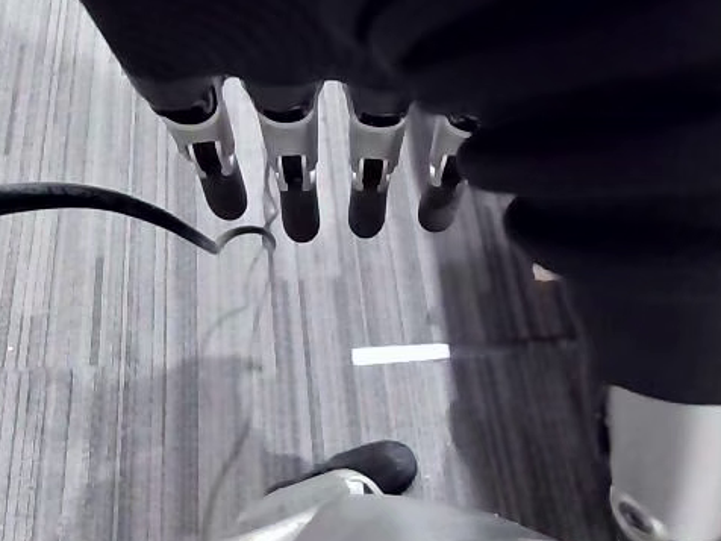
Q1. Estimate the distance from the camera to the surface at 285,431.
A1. 0.599 m

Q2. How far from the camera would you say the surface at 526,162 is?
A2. 0.052 m

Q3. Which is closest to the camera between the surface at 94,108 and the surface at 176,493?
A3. the surface at 176,493

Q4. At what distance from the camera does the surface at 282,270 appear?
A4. 0.687 m

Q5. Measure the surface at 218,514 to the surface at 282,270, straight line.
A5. 0.332 m

